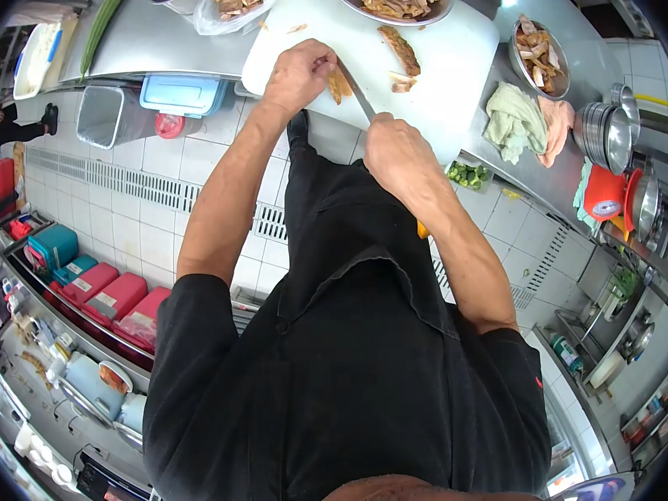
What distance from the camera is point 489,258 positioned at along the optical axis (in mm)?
269

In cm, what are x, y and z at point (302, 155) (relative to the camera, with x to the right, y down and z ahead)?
(-12.0, -35.9, 91.9)

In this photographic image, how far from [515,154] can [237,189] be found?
501mm

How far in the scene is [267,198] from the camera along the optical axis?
132.4 cm

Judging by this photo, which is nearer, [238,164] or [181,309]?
[181,309]

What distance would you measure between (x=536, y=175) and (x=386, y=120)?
0.431 meters

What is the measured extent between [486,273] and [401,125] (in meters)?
0.203

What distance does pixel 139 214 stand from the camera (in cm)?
133.5

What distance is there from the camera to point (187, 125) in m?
0.965

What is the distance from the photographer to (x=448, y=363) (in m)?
0.219

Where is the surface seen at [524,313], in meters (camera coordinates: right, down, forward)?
(1.742, 0.574, 1.817)

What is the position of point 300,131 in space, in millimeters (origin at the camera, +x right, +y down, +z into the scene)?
(-156, -558, 1111)

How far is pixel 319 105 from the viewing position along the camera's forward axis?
35.7 centimetres

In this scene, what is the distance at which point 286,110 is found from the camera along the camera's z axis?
0.293 meters

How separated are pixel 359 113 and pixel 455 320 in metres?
0.348

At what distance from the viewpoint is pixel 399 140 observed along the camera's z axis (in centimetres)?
26.1

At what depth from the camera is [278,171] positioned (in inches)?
49.38

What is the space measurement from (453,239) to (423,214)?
0.045 metres

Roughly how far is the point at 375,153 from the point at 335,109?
151 mm
